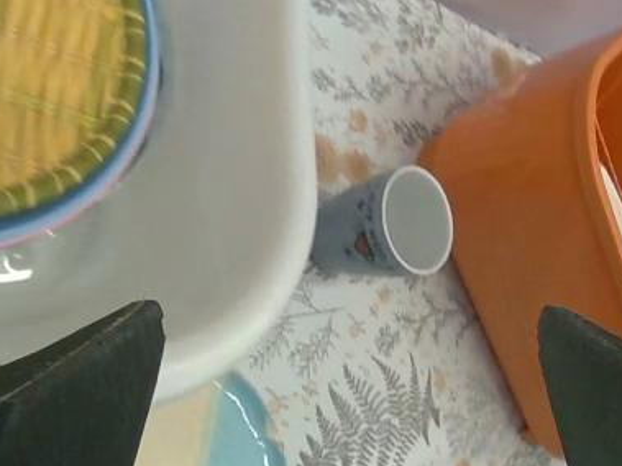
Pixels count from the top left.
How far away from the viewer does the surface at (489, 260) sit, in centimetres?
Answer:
roughly 49.8 cm
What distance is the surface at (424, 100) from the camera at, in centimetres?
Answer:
roughly 56.0 cm
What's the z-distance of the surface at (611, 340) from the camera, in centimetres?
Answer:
roughly 11.2 cm
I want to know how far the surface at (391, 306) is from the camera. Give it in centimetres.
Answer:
roughly 50.1 cm
